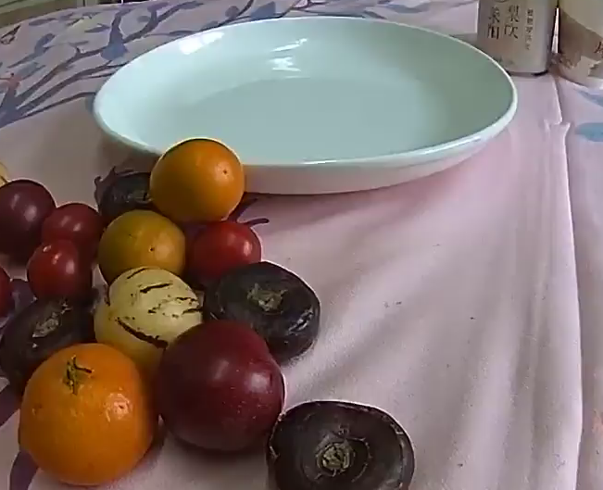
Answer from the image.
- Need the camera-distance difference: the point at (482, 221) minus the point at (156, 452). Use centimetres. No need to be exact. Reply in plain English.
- Along the depth axis, the point at (482, 221) lies beyond the point at (156, 452) by 9 cm.
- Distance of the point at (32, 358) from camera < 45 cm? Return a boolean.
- True
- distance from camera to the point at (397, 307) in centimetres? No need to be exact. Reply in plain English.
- In camera coordinates, the point at (397, 307) has a depth of 23 cm.
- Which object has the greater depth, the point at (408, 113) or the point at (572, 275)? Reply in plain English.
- Of the point at (408, 113) and the point at (572, 275), the one with the larger depth is the point at (408, 113).
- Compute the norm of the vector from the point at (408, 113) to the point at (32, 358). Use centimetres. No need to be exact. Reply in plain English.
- distance from the point at (408, 113) to the point at (32, 358) is roughly 27 cm
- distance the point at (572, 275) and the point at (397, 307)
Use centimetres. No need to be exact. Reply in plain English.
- Going straight from the point at (572, 275) to the point at (397, 307) covers 8 cm.
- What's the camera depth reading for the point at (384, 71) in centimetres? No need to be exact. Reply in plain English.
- As far as I can tell, the point at (384, 71) is 41 cm from the camera.
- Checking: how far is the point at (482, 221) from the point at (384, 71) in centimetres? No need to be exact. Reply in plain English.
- The estimated distance from the point at (384, 71) to the point at (482, 221) is 18 cm.
